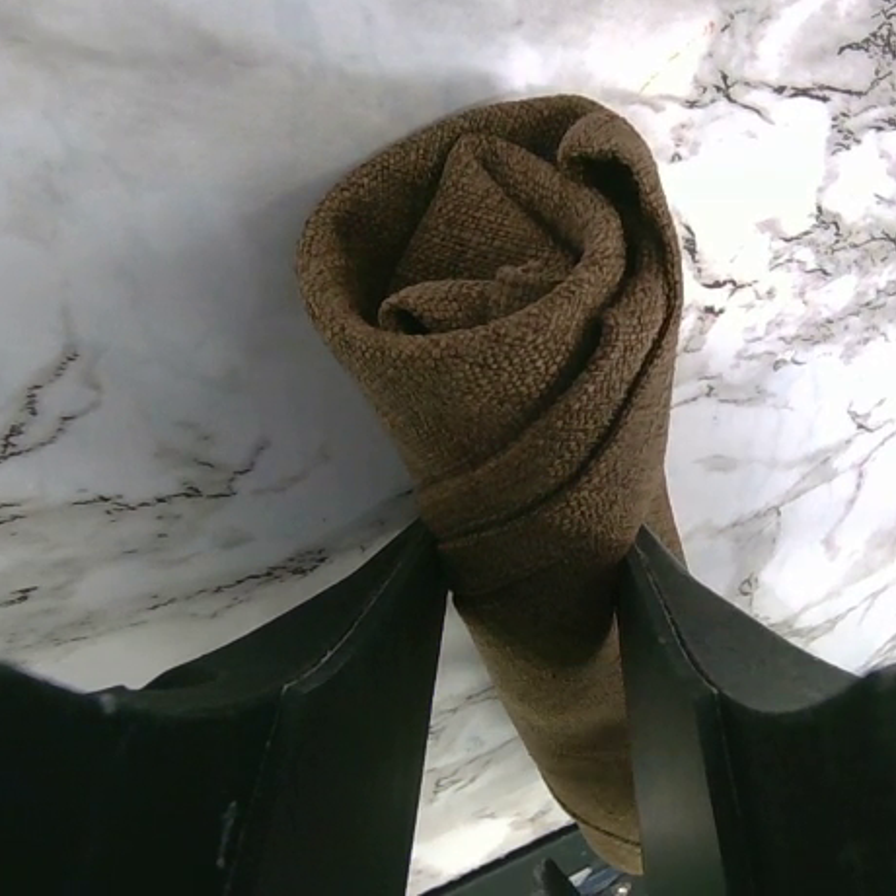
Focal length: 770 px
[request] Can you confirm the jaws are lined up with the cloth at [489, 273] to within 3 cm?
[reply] No.
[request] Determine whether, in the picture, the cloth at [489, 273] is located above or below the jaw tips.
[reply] Above.
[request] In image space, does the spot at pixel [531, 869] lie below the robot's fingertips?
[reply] Yes.
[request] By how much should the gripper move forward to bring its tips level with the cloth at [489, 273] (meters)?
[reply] 0.010 m.
